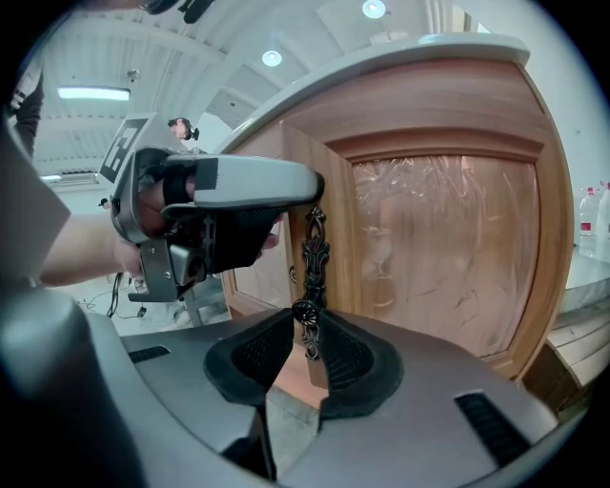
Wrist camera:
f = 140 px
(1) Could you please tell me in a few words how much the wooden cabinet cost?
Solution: I can't tell from the photo.
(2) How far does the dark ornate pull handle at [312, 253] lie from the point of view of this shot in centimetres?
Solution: Approx. 11.2 cm.
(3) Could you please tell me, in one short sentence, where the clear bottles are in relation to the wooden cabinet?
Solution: The clear bottles are to the right of the wooden cabinet.
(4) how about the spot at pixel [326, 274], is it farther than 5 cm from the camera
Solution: Yes.
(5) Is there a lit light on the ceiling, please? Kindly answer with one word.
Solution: Yes
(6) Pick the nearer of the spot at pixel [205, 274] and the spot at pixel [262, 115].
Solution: The spot at pixel [205, 274].
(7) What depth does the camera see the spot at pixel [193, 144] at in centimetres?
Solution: Approx. 226.1 cm.
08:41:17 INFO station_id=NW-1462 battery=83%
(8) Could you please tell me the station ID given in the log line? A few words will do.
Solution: NW-1462
